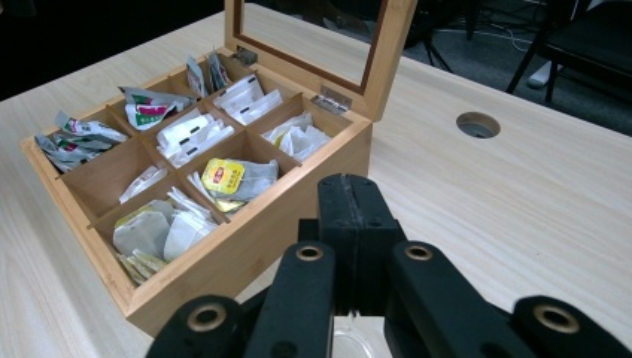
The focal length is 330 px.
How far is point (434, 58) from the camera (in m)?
1.658
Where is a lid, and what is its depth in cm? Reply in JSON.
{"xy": [340, 64], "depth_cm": 30.5}
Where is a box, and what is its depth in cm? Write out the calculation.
Position in the image: (218, 267)
Edge pixels: (84, 249), (407, 27)
Apparent span = sqrt((407 - 84)^2 + (249 - 27)^2) = 392 px
Actual span ≈ 27.9 cm
Depth = focal length * actual span / apparent span = 330 * 27.9 / 392 = 23.5 cm
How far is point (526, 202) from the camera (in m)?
0.309
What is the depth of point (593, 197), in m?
0.308
